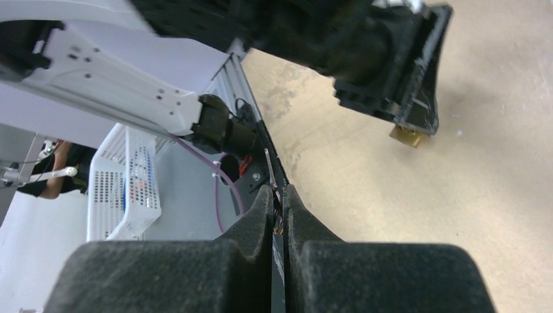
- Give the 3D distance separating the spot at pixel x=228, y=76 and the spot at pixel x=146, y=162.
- 34.2 centimetres.
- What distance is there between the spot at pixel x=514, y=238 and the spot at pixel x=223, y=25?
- 30.2 centimetres.
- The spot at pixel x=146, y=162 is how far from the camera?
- 79.9 centimetres.
